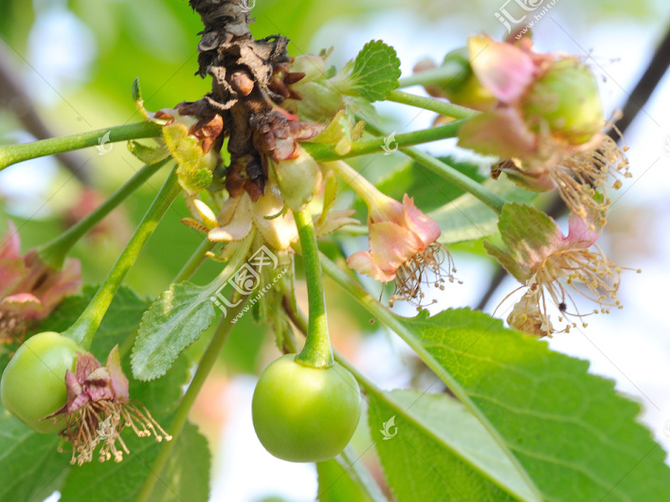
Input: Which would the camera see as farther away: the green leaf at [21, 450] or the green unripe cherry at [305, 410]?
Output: green leaf
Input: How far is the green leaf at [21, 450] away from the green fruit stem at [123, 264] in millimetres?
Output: 25
